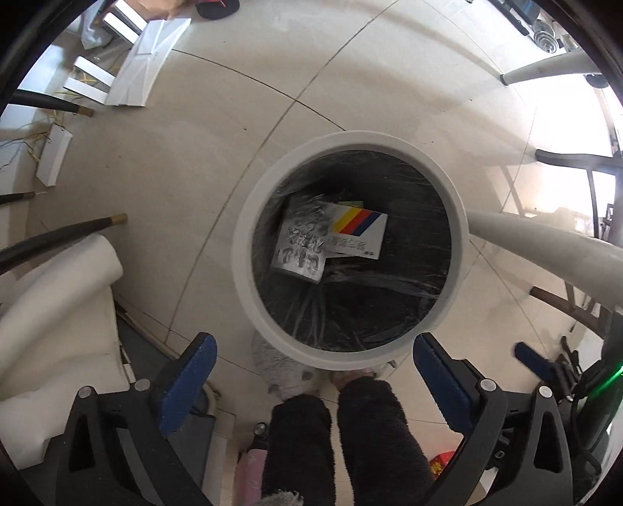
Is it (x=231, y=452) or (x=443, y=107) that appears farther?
(x=231, y=452)

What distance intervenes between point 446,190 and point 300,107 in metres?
0.348

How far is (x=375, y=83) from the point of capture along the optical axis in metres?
0.398

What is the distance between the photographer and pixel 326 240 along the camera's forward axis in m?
0.349

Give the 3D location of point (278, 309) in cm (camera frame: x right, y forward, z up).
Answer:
(-4.0, 26.7, -5.0)

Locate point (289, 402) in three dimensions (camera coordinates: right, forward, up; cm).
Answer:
(-5.3, 46.3, -30.4)

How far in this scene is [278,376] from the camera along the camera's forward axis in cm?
48.0

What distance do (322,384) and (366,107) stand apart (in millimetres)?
637

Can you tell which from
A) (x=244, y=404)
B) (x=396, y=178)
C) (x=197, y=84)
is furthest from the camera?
(x=244, y=404)

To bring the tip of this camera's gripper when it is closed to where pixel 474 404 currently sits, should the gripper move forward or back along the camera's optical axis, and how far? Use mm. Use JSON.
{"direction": "back", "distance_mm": 75}

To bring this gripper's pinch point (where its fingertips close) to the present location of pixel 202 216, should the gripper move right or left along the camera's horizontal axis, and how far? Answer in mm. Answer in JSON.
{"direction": "left", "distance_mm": 228}

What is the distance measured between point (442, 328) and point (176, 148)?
0.816 metres

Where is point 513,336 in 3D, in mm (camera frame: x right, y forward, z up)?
(836, 702, -301)

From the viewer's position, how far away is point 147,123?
0.360m

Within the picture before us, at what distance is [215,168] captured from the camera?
0.419m

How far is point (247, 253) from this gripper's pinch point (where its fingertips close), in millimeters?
110

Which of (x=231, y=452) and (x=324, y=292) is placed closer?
(x=324, y=292)

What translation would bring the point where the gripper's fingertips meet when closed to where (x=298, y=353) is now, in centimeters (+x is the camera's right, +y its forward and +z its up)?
(-1.6, 11.0, -5.9)

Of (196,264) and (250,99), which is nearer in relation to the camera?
(250,99)

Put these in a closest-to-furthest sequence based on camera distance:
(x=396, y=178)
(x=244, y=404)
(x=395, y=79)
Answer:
1. (x=396, y=178)
2. (x=395, y=79)
3. (x=244, y=404)

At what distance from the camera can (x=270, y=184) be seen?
189 millimetres

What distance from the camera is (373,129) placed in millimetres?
432

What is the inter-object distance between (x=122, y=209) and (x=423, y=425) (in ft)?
4.194

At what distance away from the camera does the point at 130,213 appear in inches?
16.30

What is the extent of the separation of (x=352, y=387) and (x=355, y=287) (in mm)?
244

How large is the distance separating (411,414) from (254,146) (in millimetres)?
985

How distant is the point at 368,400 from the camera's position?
1.399ft
